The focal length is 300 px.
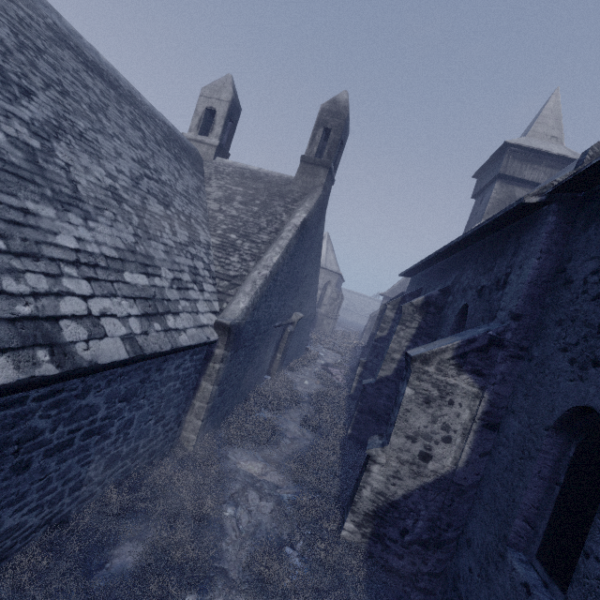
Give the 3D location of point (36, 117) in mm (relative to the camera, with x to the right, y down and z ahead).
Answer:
(-4168, -2880, 4738)

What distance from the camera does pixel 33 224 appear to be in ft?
12.2

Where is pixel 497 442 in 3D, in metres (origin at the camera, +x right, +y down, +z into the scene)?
(3.21, 2.31, 4.88)

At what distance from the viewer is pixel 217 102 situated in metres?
14.1

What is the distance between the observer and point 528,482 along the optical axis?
3.94 meters

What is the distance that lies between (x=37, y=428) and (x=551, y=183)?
7997 millimetres

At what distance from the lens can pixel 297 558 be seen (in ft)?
16.8

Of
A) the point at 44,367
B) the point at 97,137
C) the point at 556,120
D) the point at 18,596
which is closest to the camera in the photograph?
the point at 44,367

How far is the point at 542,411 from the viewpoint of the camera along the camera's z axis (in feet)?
13.5

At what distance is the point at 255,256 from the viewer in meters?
9.12

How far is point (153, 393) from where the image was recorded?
17.2 feet

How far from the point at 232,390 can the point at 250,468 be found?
6.79 ft

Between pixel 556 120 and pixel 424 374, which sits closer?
pixel 424 374

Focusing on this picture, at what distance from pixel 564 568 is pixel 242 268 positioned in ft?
26.3

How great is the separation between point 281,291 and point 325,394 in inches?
231

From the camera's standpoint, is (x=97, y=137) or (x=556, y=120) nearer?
(x=97, y=137)

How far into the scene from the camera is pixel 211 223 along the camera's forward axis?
33.2ft

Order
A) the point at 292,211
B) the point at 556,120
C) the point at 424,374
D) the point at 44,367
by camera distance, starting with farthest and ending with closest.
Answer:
1. the point at 556,120
2. the point at 292,211
3. the point at 424,374
4. the point at 44,367

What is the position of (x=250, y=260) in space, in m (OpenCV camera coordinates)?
(-1.47, -1.19, 8.97)

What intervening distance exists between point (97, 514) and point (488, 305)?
770 centimetres

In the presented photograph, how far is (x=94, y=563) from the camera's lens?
410 cm

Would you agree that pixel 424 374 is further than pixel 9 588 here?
Yes

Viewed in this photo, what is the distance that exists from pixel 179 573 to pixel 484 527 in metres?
4.52
